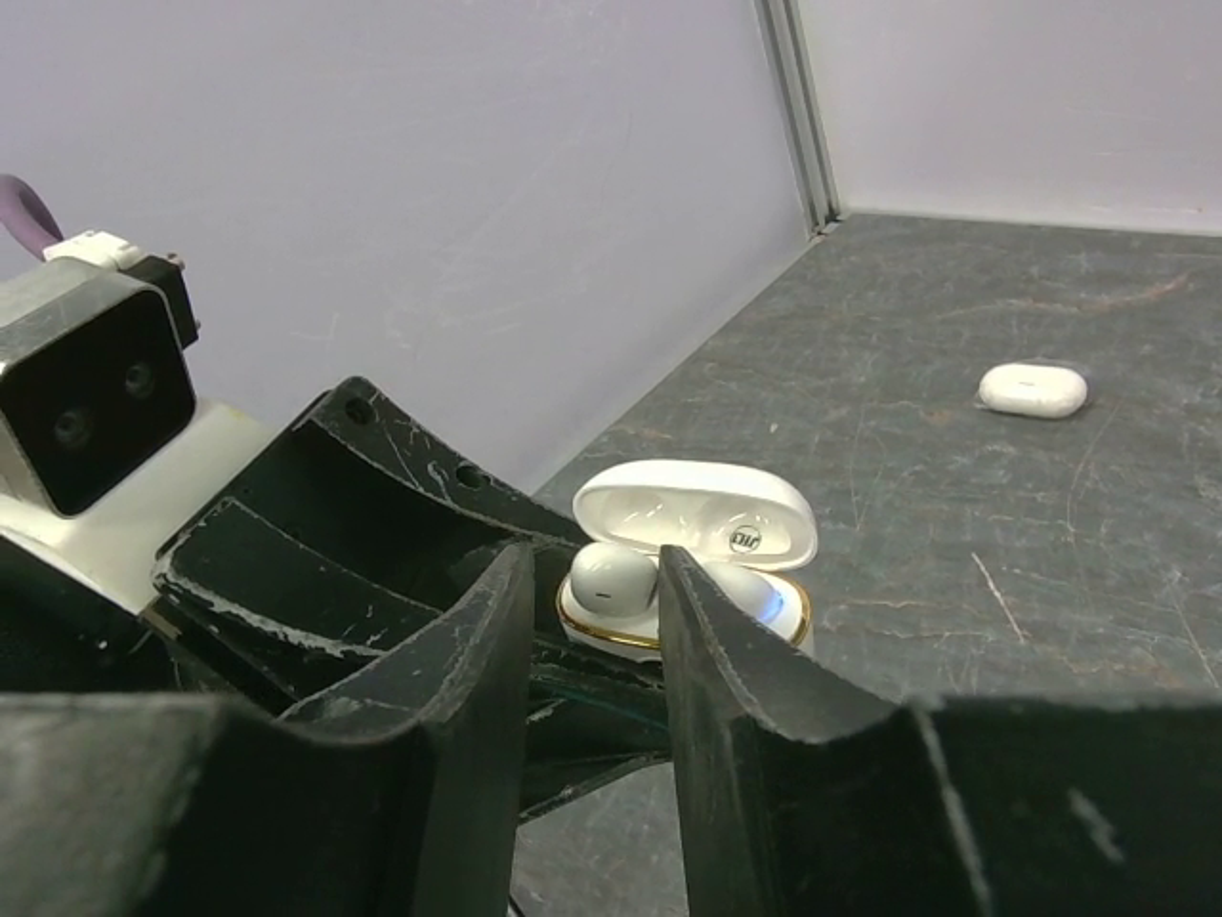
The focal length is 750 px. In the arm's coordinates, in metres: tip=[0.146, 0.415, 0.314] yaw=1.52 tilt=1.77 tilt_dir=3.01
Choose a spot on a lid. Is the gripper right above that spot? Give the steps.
Lid: at (736, 514)
Where the gripper would land: (613, 591)
Gap right in the picture ≈ 0.029 m
Gap up in the picture ≈ 0.009 m
Picture right, in the arm's axes = (cos(yaw), sin(yaw)) = (cos(1.52), sin(1.52)) = (0.051, 0.999)
Picture up, in the arm's axes = (-sin(yaw), cos(yaw)) = (-0.999, 0.051)
Move = gap right × picture right + gap up × picture up = 0.029 × (0.051, 0.999) + 0.009 × (-0.999, 0.051) = (-0.008, 0.029) m
Target = tip + move = (0.146, 0.415) + (-0.008, 0.029) = (0.138, 0.444) m
Distance to move = √((-0.008)² + 0.029²) = 0.030 m
Lined up (within 0.02 m)? 0.030 ≥ 0.02, so no
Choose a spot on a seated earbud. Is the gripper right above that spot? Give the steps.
Seated earbud: at (613, 577)
Where the gripper would land: (613, 591)
Gap right in the picture ≈ 0.001 m
Gap up in the picture ≈ 0.003 m
Picture right, in the arm's axes = (cos(yaw), sin(yaw)) = (cos(1.52), sin(1.52)) = (0.051, 0.999)
Picture up, in the arm's axes = (-sin(yaw), cos(yaw)) = (-0.999, 0.051)
Move = gap right × picture right + gap up × picture up = 0.001 × (0.051, 0.999) + 0.003 × (-0.999, 0.051) = (-0.003, 0.001) m
Target = tip + move = (0.146, 0.415) + (-0.003, 0.001) = (0.143, 0.416) m
Distance to move = √((-0.003)² + 0.001²) = 0.003 m
Lined up (within 0.02 m)? 0.003 < 0.02, so yes
